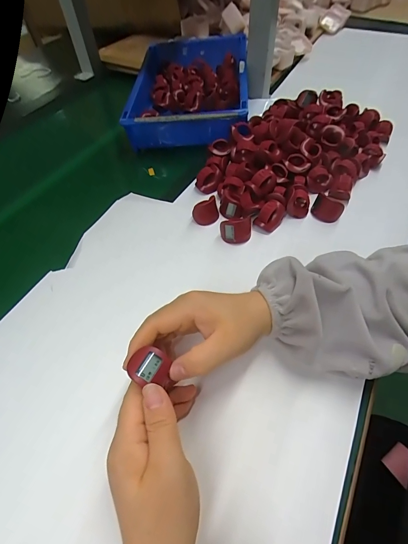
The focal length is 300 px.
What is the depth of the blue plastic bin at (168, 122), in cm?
60.7
